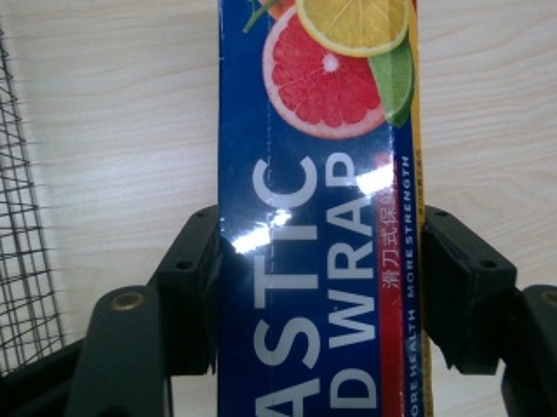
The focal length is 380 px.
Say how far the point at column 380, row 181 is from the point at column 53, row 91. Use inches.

8.9

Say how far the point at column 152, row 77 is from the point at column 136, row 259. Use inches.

4.5

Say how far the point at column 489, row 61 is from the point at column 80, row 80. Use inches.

11.1

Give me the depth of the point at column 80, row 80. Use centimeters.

23.2

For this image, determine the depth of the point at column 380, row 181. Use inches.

3.3

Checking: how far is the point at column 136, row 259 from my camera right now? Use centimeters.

23.5

